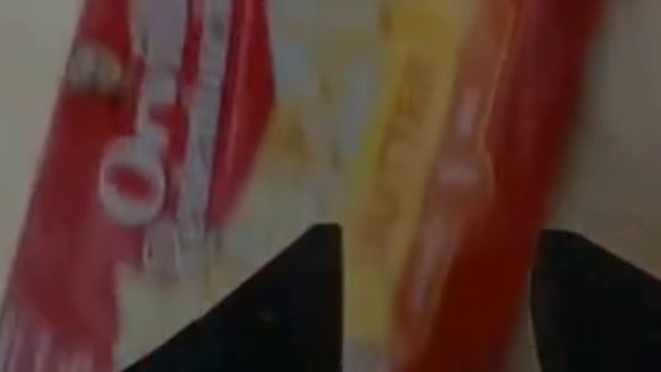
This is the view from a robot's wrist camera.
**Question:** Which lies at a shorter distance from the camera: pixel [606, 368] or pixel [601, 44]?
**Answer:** Pixel [606, 368]

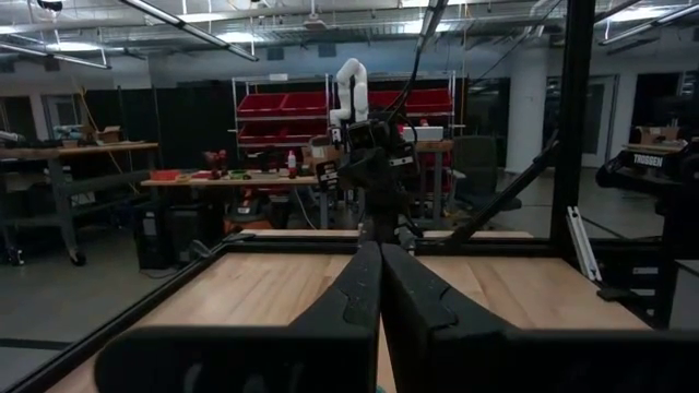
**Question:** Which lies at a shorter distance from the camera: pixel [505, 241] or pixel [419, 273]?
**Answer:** Pixel [419, 273]

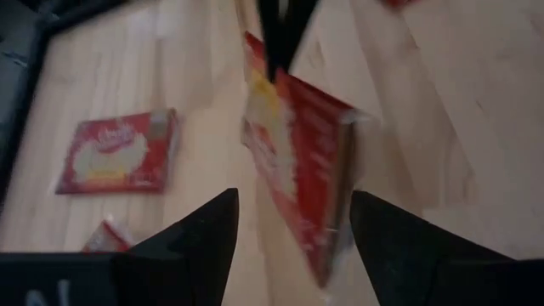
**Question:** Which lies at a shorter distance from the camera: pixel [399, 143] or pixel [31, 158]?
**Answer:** Pixel [399, 143]

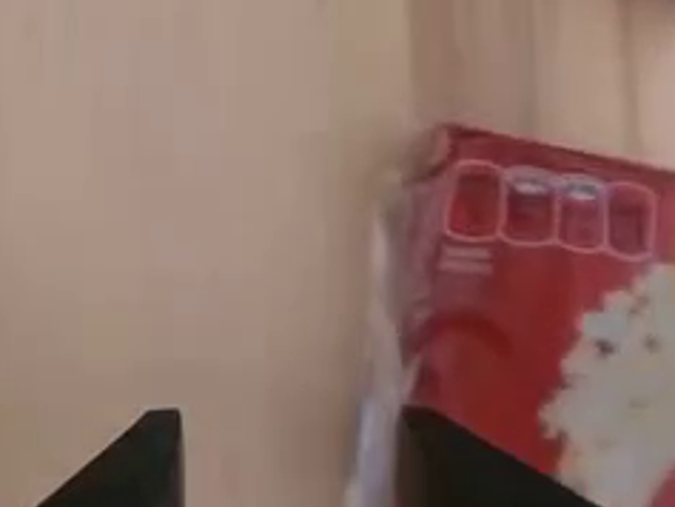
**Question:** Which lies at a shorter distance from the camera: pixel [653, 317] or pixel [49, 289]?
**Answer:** Pixel [49, 289]

